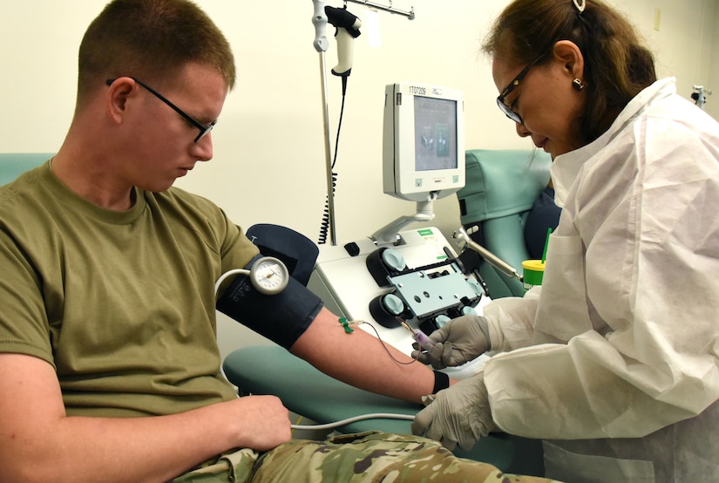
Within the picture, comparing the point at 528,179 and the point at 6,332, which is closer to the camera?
the point at 6,332

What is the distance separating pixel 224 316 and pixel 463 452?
1.09 m

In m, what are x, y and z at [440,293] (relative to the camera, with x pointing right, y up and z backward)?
(0.24, -0.15, -1.52)

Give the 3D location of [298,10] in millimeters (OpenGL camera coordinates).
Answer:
(-228, 861, -1913)

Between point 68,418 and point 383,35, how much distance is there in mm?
1954

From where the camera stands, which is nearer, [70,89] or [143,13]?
[143,13]

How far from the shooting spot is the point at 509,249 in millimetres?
2186

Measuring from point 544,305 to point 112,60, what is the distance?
0.94m

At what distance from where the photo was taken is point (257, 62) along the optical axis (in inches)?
71.9

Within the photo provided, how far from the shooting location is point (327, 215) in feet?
6.11

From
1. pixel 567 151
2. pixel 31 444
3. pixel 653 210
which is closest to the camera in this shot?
pixel 31 444

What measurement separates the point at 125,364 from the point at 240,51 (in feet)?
4.19

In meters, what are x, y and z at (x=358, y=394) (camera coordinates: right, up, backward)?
(0.00, -0.34, -1.15)

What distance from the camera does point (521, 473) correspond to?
112cm

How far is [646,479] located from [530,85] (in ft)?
2.63

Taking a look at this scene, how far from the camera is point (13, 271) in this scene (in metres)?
0.74

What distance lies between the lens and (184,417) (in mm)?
818

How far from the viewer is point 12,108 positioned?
1.40 metres

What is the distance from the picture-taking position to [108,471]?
27.9 inches

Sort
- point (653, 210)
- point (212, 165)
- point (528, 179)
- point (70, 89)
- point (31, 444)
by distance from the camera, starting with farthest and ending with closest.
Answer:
point (528, 179) > point (212, 165) > point (70, 89) > point (653, 210) > point (31, 444)

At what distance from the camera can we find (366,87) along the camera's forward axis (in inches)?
86.1

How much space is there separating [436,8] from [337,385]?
1942 millimetres

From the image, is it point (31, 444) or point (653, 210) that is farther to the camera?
point (653, 210)
